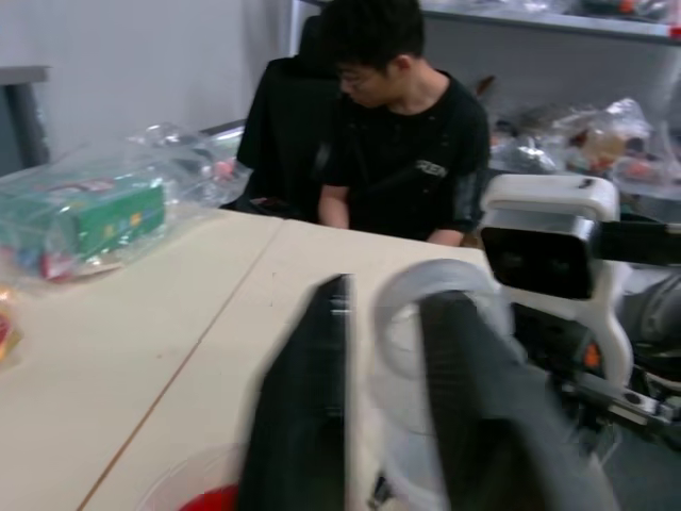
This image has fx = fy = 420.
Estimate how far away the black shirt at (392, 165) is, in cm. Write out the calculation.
Actual span ~ 36.9 cm
Edge pixels: (324, 176), (489, 150)
Apparent span = sqrt((489 - 324)**2 + (176 - 150)**2) = 167 px
Depth = focal length * actual span / apparent span = 420 * 36.9 / 167 = 92.8 cm
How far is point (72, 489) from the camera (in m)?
0.278
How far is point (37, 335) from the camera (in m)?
0.399
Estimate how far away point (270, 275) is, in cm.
54.9
